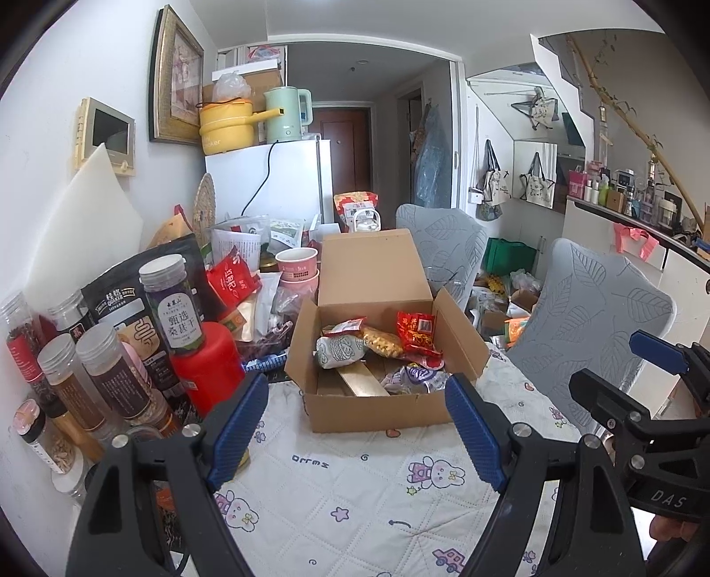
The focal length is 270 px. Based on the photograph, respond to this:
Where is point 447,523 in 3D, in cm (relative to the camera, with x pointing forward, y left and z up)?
(22.5, -11.0, -26.2)

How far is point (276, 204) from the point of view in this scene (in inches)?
39.58

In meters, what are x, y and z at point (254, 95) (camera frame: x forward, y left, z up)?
(0.875, 0.430, 0.886)

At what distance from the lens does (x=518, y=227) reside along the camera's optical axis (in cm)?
210.0

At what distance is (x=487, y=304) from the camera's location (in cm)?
164.9

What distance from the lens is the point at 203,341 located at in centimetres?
30.9

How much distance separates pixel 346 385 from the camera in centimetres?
44.5

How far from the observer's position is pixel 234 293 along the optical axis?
54.4 cm

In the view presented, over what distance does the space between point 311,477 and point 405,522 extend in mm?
134

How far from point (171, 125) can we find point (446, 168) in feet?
6.255

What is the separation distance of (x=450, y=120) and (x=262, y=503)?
7.550 feet

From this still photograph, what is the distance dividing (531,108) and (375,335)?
2.584 m

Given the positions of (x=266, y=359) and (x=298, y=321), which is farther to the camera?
(x=266, y=359)

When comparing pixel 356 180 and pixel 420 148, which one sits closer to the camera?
pixel 420 148

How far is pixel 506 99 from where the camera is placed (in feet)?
5.057

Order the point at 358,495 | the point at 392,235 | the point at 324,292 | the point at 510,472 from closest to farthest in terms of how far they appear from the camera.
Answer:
the point at 510,472 < the point at 358,495 < the point at 324,292 < the point at 392,235

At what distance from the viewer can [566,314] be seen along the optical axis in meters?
0.581

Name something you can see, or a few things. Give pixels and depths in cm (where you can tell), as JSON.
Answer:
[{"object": "white fridge", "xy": [284, 182], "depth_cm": 97.4}, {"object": "yellow pot", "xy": [226, 124], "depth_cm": 77.1}, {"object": "green kettle", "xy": [286, 113]}]
